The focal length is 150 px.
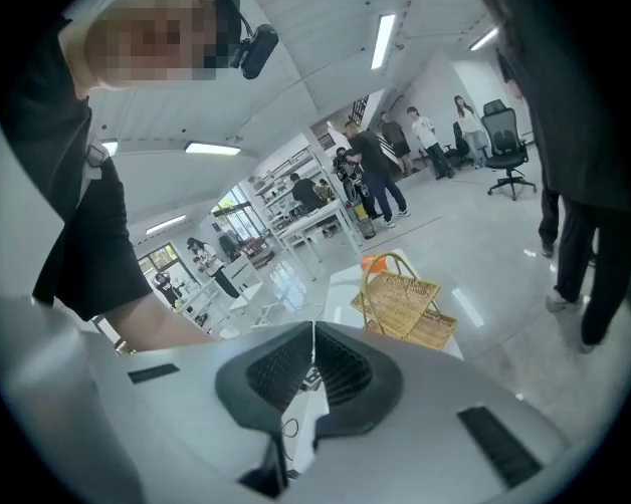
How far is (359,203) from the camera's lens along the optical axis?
324.0cm

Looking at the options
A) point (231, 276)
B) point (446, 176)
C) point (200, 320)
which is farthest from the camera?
point (200, 320)

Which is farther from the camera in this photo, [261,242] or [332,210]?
[261,242]

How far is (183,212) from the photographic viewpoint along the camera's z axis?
338.5 centimetres

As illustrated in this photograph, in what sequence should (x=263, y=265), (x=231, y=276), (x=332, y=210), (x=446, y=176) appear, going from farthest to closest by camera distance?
1. (x=263, y=265)
2. (x=446, y=176)
3. (x=332, y=210)
4. (x=231, y=276)

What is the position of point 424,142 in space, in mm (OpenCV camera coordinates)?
(2345, -2359, 2402)

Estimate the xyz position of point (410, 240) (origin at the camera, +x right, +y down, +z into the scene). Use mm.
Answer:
(1103, -132, 1594)

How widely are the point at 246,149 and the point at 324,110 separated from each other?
2.06 metres

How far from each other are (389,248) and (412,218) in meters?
0.75

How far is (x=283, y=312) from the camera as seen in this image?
68.23 inches

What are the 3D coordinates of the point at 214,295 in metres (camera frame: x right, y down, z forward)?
(-1.556, 0.679, 2.048)

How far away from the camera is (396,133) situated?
113.00 inches

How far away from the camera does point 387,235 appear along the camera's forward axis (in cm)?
198.6

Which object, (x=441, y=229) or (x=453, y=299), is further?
(x=441, y=229)

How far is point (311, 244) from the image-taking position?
3.56m

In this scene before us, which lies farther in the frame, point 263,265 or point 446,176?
point 263,265

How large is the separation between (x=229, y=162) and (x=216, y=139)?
3.439 ft

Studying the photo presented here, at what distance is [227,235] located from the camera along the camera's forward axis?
460.3 cm

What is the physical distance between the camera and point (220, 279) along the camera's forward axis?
2.33 metres

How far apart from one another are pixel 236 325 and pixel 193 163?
10.040ft

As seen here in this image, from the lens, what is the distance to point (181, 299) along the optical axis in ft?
5.24

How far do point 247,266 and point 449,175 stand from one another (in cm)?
414.6

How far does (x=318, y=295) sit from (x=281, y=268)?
172.8 cm
